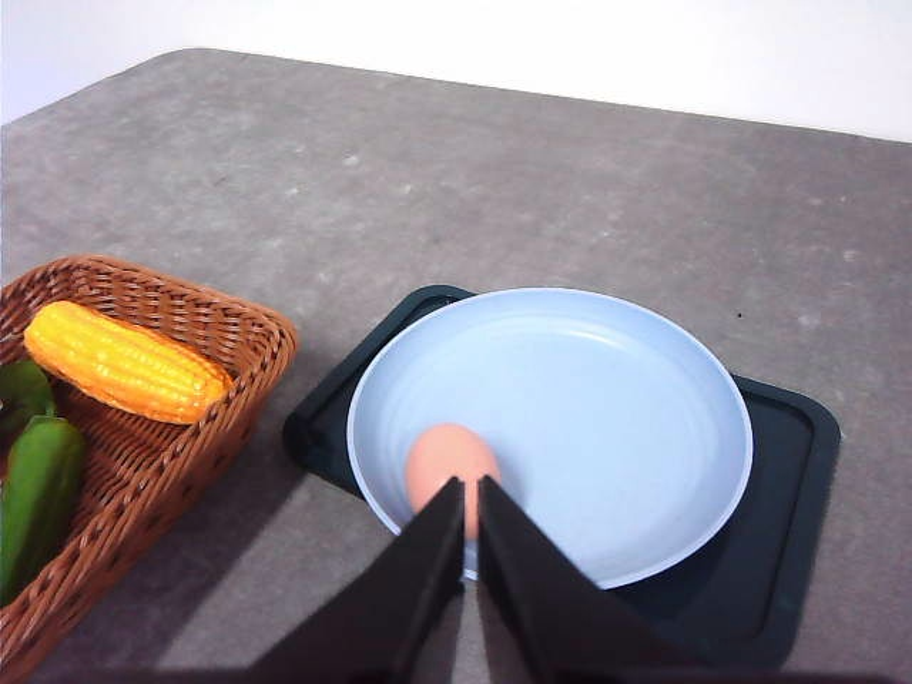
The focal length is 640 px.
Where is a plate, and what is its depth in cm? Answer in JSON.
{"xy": [613, 421], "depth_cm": 34.6}
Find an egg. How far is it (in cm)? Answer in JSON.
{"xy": [448, 449], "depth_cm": 29.4}
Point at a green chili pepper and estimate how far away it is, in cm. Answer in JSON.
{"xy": [49, 452], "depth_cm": 30.6}
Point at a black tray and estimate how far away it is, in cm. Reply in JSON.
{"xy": [727, 604], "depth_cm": 27.4}
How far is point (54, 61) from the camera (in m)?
0.87
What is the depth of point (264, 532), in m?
0.32
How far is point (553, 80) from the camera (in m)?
0.67
